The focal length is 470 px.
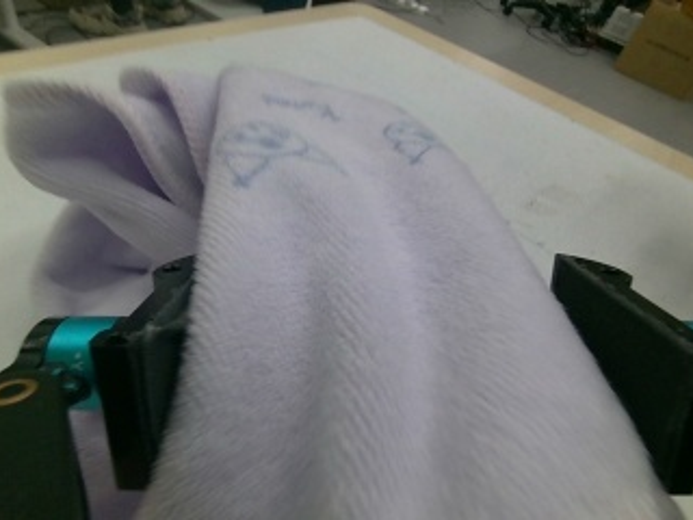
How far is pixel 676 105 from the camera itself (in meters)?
2.453

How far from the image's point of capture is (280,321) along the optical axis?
3.01 inches

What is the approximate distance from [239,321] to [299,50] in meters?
0.386

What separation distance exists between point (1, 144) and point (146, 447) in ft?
0.825

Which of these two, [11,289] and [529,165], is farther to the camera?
[529,165]

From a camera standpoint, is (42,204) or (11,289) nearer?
(11,289)

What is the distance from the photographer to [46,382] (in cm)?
6.2

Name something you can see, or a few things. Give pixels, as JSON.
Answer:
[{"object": "cloth", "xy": [354, 282]}]

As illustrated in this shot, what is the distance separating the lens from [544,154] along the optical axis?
35.9 centimetres

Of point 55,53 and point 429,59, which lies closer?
point 55,53

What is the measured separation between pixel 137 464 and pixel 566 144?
39.2cm

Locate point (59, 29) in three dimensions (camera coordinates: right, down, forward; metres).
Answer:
(-1.066, -0.857, 1.712)

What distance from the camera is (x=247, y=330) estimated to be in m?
0.075

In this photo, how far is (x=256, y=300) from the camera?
0.078 m

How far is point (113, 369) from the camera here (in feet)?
0.215

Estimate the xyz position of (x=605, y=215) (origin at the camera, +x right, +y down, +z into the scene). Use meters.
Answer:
(0.171, -0.029, 0.313)

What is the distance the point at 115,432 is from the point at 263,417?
22mm

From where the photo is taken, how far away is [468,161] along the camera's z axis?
329 millimetres
